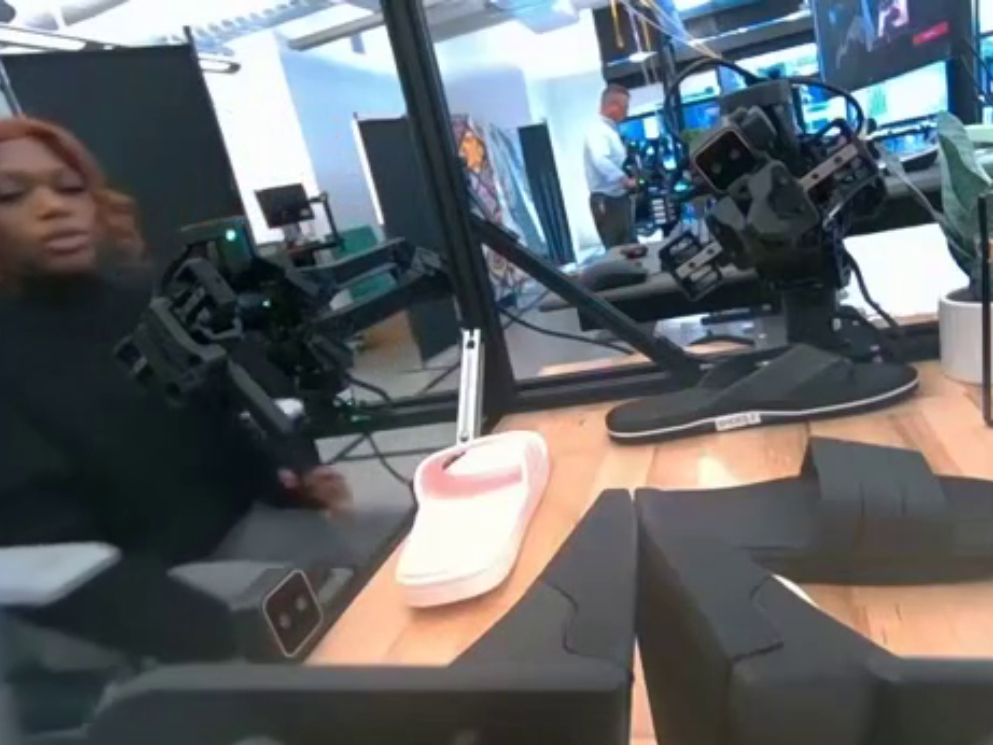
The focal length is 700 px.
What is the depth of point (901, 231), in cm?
102.3
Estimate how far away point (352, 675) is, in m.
0.035
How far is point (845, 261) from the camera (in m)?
0.693
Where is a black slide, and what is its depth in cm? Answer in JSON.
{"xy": [866, 519], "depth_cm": 38.0}
